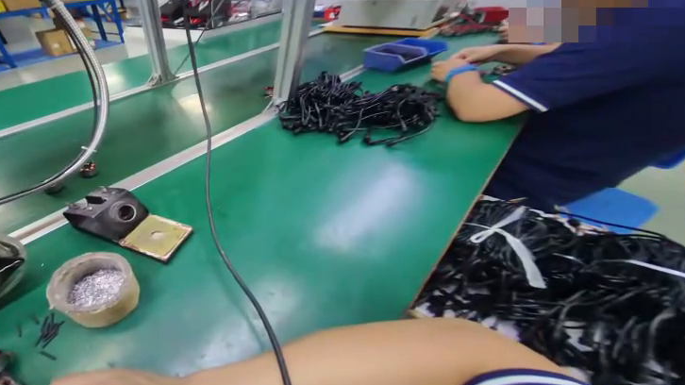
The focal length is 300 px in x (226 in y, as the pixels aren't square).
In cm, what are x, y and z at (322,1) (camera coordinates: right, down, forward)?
(-9.2, -153.8, 191.8)

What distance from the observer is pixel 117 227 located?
300 millimetres

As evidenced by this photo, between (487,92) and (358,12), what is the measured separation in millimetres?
1080

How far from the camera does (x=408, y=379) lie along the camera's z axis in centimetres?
26.4

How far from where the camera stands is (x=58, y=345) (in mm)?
222

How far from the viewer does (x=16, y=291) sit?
0.233 m

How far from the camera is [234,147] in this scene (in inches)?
21.98

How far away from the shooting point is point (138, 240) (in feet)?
1.078

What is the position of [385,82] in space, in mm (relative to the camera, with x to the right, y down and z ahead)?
(124, -456, 1091)

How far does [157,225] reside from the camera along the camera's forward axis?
35.3cm

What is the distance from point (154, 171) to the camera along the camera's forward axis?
0.450 metres

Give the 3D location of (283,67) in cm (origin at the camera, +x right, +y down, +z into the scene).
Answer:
(-10.8, -34.9, 64.2)

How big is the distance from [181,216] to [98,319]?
19.9cm

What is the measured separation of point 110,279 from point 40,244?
0.447ft

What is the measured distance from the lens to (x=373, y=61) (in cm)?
102.9
